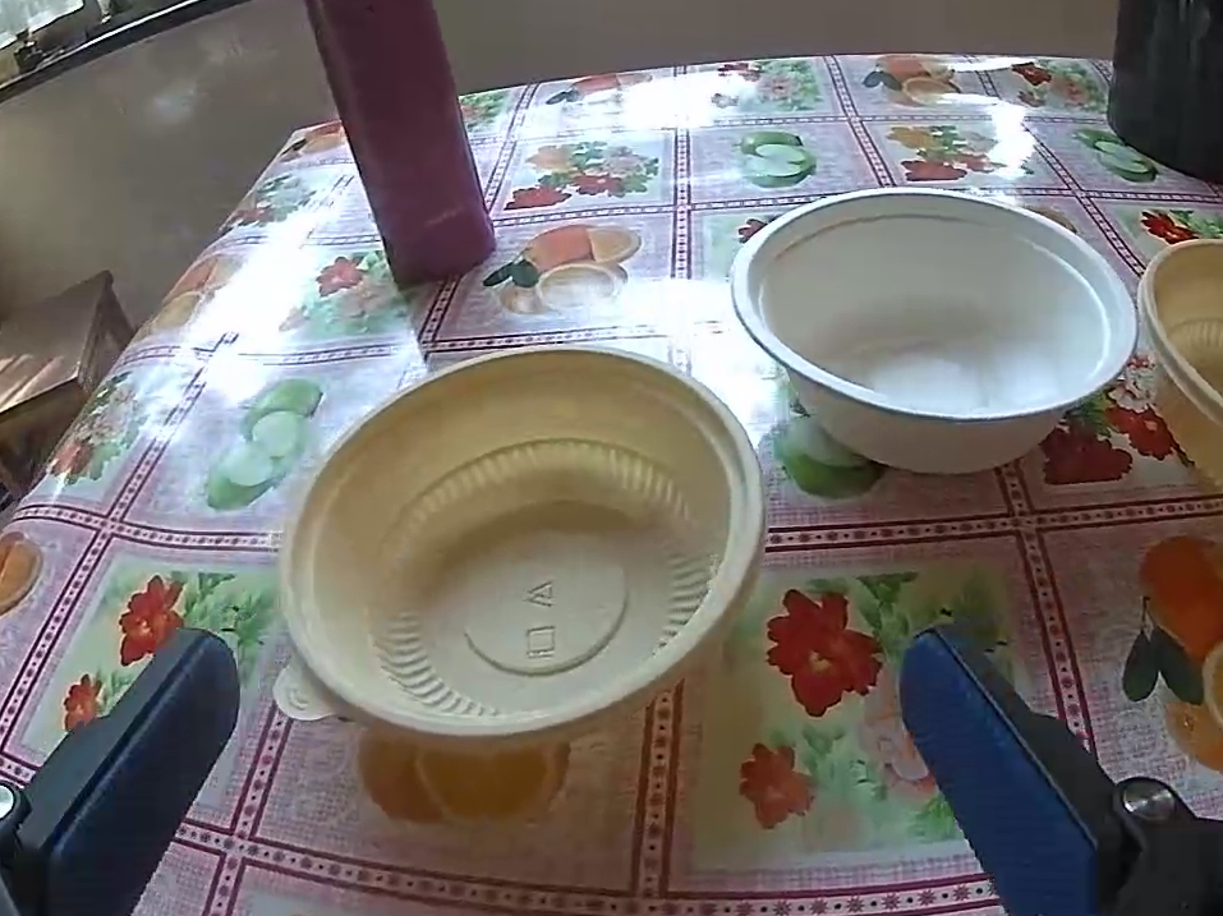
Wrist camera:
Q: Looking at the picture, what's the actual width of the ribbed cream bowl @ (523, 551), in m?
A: 0.141 m or so.
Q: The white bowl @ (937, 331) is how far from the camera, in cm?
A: Depth: 30.9 cm.
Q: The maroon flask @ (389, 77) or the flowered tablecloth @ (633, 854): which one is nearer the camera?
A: Going with the flowered tablecloth.
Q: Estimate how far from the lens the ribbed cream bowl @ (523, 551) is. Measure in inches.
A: I'd estimate 10.7 in.
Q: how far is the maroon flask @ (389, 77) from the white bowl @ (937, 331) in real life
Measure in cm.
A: Roughly 28.1 cm in a straight line.
